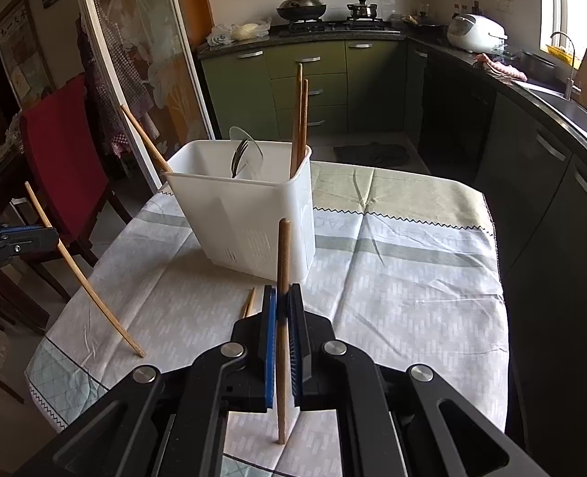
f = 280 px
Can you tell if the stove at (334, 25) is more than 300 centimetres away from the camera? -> no
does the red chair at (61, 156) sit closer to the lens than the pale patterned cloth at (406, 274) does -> no
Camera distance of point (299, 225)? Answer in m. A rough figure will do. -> 0.25 metres
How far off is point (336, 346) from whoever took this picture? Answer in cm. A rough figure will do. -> 8 centimetres
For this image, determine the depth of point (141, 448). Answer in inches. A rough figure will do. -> 2 inches
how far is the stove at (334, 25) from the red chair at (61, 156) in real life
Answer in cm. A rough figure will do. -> 172 centimetres
